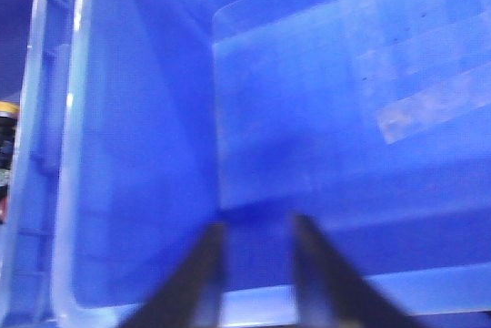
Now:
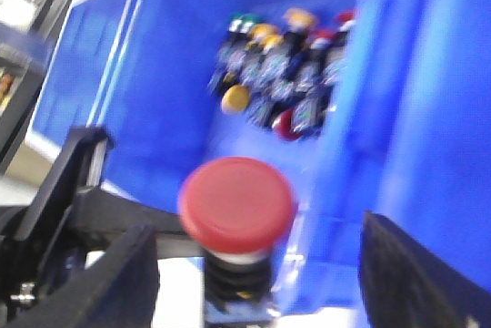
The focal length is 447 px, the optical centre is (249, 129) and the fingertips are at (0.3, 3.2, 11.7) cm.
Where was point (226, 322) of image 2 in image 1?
out of view
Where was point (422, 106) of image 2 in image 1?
[76, 107]
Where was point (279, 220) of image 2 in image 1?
out of view
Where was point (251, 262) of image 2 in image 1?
out of view
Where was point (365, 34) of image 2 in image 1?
[33, 80]
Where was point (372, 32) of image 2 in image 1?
[39, 78]
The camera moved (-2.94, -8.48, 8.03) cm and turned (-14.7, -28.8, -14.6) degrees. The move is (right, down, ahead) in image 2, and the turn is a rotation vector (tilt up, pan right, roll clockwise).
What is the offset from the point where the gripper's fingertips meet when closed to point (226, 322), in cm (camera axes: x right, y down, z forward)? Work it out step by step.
In image 1: out of view, so can't triangulate
Estimated depth ≈ 17.7 cm
Right of the camera = (x - centre x) · depth / focal length = (226 - 249) · 17.7 / 447 = -0.9 cm
Down from the camera = (y - centre y) · depth / focal length = (322 - 129) · 17.7 / 447 = 7.6 cm
Offset = (right, down, depth) - fingertips = (-0.9, 7.6, 17.7) - (0.3, 3.2, 11.7) = (-1.2, 4.4, 6.0) cm
Between the fingers? no
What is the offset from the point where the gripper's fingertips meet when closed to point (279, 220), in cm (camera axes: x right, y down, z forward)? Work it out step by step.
In image 1: out of view, so can't triangulate
Estimated depth ≈ 14.6 cm
Right of the camera = (x - centre x) · depth / focal length = (279 - 249) · 14.6 / 447 = 1.0 cm
Down from the camera = (y - centre y) · depth / focal length = (220 - 129) · 14.6 / 447 = 3.0 cm
Offset = (right, down, depth) - fingertips = (1.0, 3.0, 14.6) - (0.3, 3.2, 11.7) = (0.7, -0.2, 2.9) cm
Between the fingers? no
